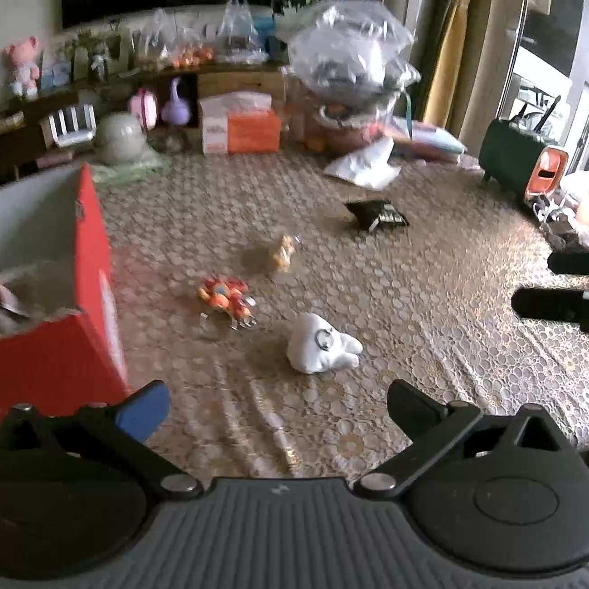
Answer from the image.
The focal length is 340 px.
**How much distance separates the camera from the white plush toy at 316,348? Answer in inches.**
The white plush toy at 316,348 sits about 9.8 in away.

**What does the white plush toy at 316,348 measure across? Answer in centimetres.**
Just about 3.6 cm.

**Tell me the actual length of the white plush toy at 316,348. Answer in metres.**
Estimated 0.056 m.

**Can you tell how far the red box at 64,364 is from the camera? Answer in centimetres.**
Estimated at 16.8 cm.

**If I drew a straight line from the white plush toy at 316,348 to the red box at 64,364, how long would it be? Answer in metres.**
I get 0.173 m.

